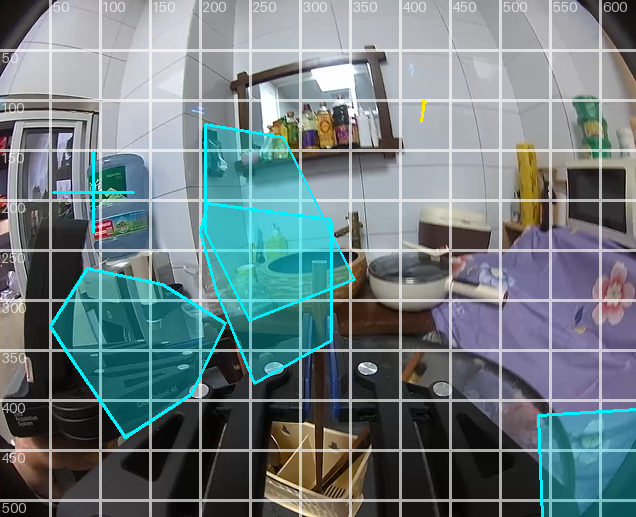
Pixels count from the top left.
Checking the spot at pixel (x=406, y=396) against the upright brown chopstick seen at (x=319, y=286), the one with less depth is the spot at pixel (x=406, y=396).
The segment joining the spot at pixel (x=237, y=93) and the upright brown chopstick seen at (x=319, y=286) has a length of 1.314 meters.
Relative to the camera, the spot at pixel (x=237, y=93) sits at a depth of 1.018 meters.
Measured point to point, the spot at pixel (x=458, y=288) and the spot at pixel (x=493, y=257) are 0.250 meters apart.
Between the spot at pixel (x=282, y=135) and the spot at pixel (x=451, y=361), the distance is 1.027 meters.
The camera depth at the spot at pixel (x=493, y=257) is 0.708 meters.
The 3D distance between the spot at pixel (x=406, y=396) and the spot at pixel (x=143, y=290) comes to 0.853 meters.
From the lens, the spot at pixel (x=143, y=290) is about 0.660 meters away.
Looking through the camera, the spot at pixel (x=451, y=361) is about 0.453 meters away.
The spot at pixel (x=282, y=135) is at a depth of 0.968 meters.
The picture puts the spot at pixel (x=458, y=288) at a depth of 0.618 meters.
